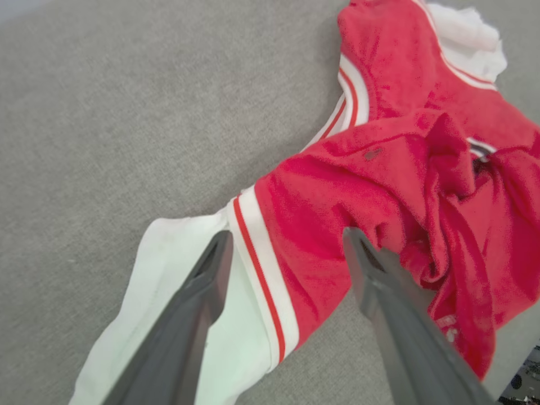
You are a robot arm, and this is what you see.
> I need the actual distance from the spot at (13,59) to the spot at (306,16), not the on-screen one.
about 22.6 cm
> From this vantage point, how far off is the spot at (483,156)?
about 17.2 cm
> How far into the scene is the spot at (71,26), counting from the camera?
about 20.8 cm
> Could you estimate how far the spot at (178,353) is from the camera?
about 6.1 cm
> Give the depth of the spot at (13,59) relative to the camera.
about 19.6 cm
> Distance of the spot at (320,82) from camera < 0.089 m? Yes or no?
no
